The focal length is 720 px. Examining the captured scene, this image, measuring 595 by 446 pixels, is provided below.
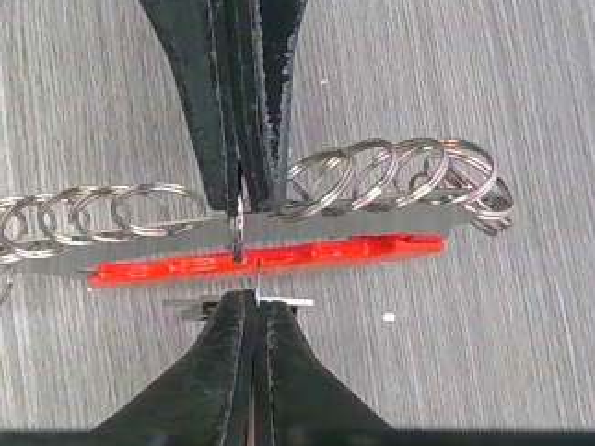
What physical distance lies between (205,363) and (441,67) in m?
0.286

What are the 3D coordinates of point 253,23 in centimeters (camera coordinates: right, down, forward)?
(-0.7, -3.2, 11.4)

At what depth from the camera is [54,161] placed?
0.995 feet

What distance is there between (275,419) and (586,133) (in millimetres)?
336

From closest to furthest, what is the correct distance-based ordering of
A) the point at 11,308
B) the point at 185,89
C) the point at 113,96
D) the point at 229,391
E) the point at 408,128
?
the point at 229,391
the point at 185,89
the point at 11,308
the point at 113,96
the point at 408,128

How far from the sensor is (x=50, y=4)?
1.024 ft

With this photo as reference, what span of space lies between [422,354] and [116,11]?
0.684 feet

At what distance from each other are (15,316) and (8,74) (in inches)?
4.05

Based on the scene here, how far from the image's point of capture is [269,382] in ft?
0.315

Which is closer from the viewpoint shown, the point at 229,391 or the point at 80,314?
the point at 229,391

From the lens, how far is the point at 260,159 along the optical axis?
0.442 feet

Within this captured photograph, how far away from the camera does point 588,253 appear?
367 mm

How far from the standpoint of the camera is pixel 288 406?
0.288ft

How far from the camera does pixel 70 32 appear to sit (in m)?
0.313

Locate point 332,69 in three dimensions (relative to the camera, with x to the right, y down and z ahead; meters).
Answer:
(0.016, -0.073, 0.343)

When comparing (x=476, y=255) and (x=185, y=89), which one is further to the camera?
(x=476, y=255)

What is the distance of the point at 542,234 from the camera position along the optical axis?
0.361 meters

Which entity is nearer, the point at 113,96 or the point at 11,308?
the point at 11,308

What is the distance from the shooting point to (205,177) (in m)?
0.136

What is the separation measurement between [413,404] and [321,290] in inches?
2.65

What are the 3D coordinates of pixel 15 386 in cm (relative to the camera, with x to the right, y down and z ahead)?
(-11.5, 6.6, 28.7)

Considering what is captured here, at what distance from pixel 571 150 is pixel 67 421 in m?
0.274

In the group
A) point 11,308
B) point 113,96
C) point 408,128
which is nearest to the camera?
point 11,308
